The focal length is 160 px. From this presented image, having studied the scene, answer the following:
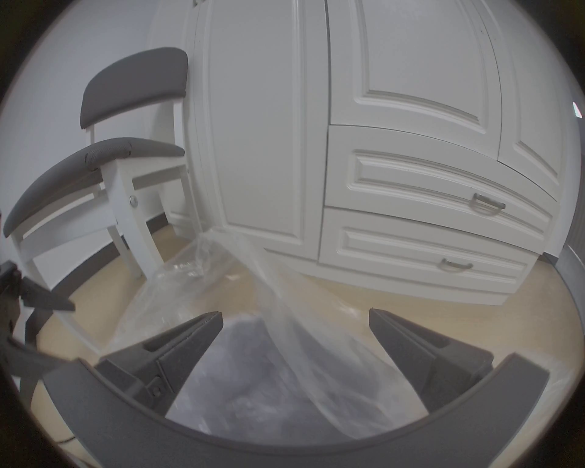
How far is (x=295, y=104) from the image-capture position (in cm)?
28.1

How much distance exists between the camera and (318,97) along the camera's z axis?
0.258m

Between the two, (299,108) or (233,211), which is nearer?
(299,108)

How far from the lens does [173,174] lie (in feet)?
1.285

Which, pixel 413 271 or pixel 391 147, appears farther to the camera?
pixel 413 271

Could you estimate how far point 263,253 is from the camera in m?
0.554

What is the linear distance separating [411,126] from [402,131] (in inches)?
0.98

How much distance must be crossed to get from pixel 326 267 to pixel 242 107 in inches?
19.84

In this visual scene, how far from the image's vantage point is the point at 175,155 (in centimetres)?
29.0

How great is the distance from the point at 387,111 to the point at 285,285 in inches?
20.45

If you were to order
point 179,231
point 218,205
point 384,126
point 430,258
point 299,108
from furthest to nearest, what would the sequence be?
1. point 179,231
2. point 218,205
3. point 430,258
4. point 299,108
5. point 384,126

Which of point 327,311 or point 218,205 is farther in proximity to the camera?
point 218,205

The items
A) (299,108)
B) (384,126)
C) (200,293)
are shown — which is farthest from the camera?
(200,293)

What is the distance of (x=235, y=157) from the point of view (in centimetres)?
39.7

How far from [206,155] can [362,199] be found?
0.465 m

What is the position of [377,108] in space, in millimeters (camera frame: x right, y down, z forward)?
(163, -243, 231)

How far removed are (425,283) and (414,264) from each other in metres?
0.096

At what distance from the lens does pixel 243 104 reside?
31.3cm

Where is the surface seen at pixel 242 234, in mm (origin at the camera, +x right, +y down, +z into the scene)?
(-171, -1, 531)

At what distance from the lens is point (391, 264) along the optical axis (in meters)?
0.383

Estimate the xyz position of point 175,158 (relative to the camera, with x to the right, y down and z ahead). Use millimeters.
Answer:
(-278, -180, 297)

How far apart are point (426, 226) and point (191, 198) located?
668mm

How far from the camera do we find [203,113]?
35.2 centimetres
